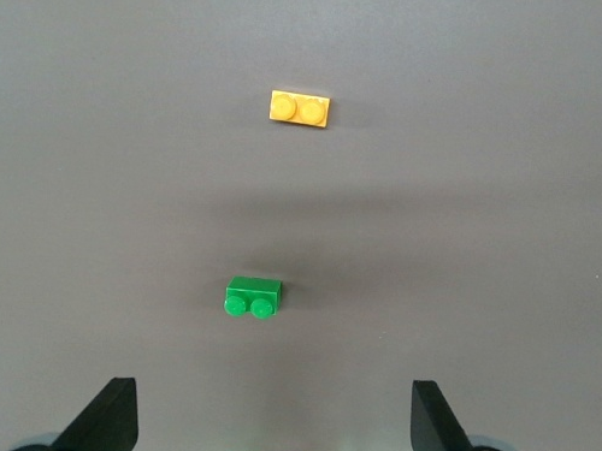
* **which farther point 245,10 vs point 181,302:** point 181,302
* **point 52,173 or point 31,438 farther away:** point 31,438
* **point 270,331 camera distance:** 61.8 cm
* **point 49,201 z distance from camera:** 59.3 cm
